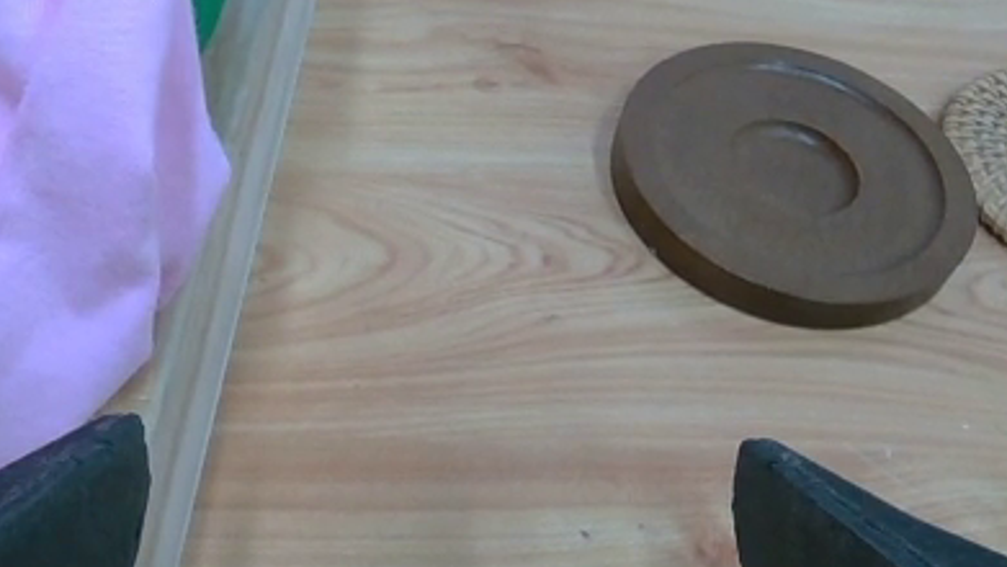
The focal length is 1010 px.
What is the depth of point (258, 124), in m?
0.263
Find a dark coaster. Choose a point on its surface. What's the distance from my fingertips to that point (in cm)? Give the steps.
Where the fingertips would meet: pixel (438, 451), depth: about 14.9 cm
Dark coaster: pixel (784, 181), depth: about 30.4 cm
Forward = object depth - fingertip depth = 30.4 - 14.9 = 15.5 cm
Right of the fingertips: about 10.4 cm
Down from the fingertips: about -6.2 cm
Distance = sqrt(forward^2 + right^2 + down^2) = sqrt(15.5^2 + 10.4^2 + (-6.2)^2) = 19.7 cm
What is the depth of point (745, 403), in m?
0.264
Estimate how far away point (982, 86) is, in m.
0.338
